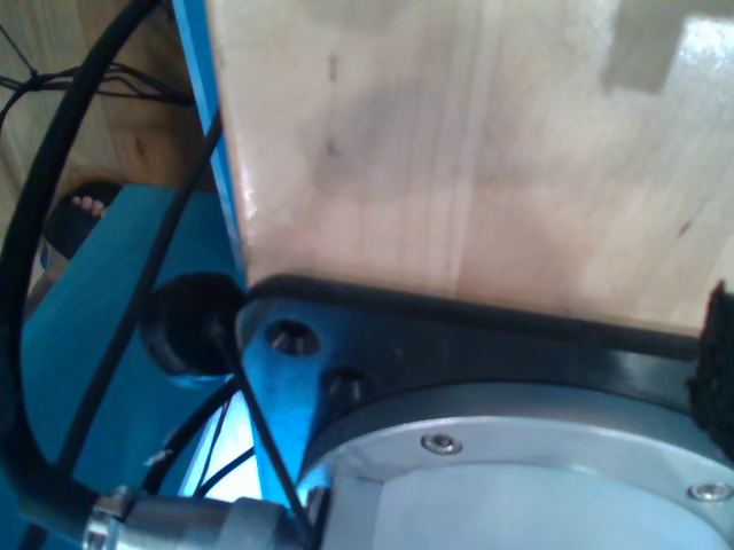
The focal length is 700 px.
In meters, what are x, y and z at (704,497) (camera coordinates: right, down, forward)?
(0.064, 0.041, 0.131)

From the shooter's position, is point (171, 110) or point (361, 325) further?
point (171, 110)

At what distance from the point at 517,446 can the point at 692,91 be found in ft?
0.232

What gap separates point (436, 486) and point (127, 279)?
1000 millimetres

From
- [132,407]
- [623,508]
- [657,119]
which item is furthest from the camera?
[132,407]

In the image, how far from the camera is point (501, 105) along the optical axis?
0.323ft

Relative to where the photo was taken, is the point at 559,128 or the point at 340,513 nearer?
the point at 559,128

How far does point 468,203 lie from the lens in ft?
0.366

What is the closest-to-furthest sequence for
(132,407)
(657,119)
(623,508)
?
1. (657,119)
2. (623,508)
3. (132,407)

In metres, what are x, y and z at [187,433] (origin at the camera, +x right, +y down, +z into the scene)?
(-0.053, 0.046, 0.209)

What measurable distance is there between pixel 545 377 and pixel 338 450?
0.150ft

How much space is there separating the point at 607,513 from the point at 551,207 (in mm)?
67

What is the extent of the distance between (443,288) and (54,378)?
0.968 metres

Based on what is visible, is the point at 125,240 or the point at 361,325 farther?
the point at 125,240

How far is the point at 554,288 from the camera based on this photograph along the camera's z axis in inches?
4.75

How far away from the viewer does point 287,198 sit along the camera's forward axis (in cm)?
11.9

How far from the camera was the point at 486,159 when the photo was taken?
105 millimetres

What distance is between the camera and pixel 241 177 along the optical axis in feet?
0.386

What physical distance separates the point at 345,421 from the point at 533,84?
82 millimetres

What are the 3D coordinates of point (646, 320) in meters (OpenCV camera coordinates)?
(0.049, 0.007, 0.122)

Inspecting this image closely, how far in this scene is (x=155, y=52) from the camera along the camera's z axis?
3.300ft

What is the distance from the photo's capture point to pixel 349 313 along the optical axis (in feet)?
0.420

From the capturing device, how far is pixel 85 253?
1.133 meters
